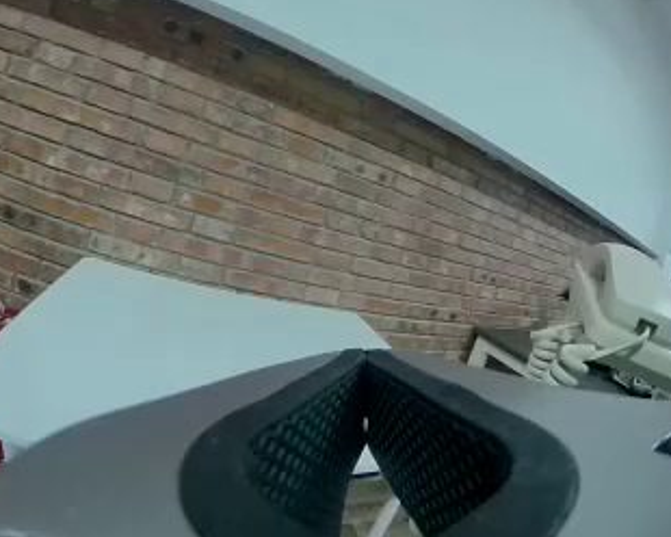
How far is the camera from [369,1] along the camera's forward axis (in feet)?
2.125

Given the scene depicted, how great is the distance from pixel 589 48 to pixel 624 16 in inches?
24.08

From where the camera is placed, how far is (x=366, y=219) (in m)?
0.990

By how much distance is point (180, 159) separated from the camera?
744 mm

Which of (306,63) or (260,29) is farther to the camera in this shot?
(306,63)

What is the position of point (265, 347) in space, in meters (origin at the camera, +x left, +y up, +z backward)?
(0.147, -0.169, -0.697)

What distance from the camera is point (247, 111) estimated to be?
0.765 metres

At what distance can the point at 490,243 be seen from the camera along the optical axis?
48.47 inches

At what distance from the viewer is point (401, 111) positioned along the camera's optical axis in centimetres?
91.8

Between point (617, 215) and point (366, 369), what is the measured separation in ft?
6.676

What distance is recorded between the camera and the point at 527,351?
1159mm

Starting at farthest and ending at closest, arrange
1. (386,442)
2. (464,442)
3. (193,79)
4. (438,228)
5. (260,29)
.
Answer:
(438,228) → (193,79) → (260,29) → (386,442) → (464,442)

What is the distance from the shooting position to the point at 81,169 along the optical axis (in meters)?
0.662

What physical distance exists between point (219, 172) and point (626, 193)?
2.045 meters

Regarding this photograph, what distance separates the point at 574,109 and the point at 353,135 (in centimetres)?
101.1

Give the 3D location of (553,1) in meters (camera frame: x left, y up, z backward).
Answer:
(-0.889, 1.043, -0.867)

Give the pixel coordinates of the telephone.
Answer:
[639,330]

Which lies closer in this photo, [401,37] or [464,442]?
[464,442]
